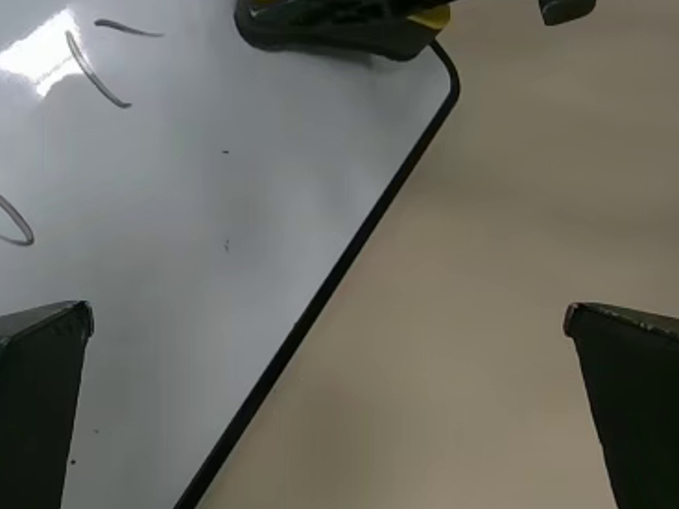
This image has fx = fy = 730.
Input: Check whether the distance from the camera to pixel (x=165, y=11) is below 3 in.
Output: no
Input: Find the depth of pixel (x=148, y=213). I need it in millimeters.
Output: Roughly 190 mm from the viewpoint.
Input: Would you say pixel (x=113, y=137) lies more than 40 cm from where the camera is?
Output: no
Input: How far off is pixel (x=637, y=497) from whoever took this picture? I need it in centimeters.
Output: Roughly 8.9 cm from the viewpoint.
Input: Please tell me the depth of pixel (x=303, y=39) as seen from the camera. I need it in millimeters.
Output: Looks like 227 mm.
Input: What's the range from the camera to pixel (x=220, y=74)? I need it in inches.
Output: Around 8.5 in.
